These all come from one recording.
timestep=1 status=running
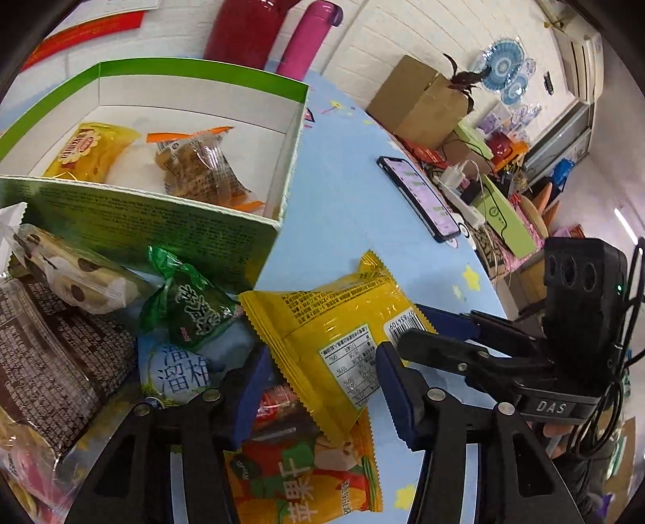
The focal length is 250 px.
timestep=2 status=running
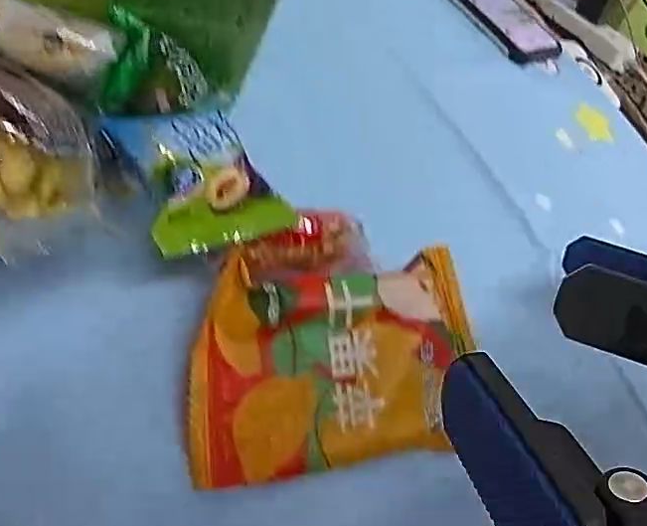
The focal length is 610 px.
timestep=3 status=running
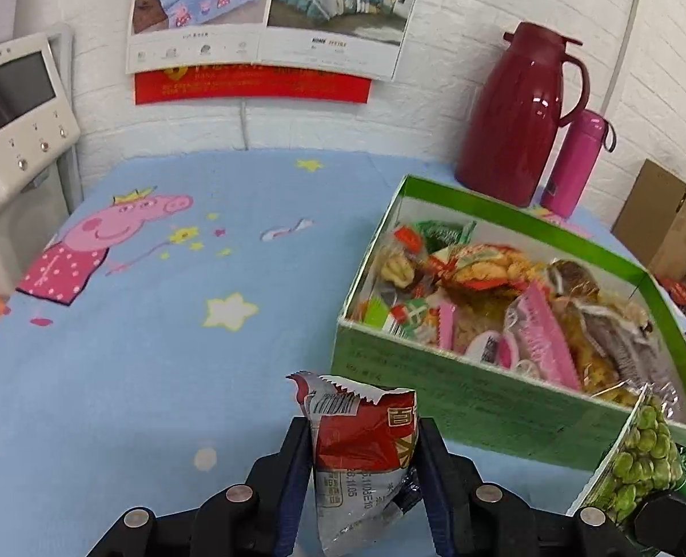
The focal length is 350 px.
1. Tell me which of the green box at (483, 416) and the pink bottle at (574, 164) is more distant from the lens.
The pink bottle
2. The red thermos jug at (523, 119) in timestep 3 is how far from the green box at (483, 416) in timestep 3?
Roughly 44.9 centimeters
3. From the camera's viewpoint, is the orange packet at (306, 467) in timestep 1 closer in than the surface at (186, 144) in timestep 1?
Yes
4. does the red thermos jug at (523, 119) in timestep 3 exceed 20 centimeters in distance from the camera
Yes
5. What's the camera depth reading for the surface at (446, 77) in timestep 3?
Roughly 49.2 centimeters
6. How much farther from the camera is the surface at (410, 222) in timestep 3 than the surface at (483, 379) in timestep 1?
23.6 centimeters
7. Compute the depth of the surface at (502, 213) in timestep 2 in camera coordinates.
Roughly 28.7 centimeters
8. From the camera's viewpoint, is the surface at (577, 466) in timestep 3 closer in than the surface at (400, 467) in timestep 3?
No
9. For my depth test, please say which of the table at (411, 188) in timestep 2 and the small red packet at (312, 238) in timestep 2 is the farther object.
The table
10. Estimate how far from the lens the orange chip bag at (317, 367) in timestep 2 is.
Roughly 18.1 centimeters
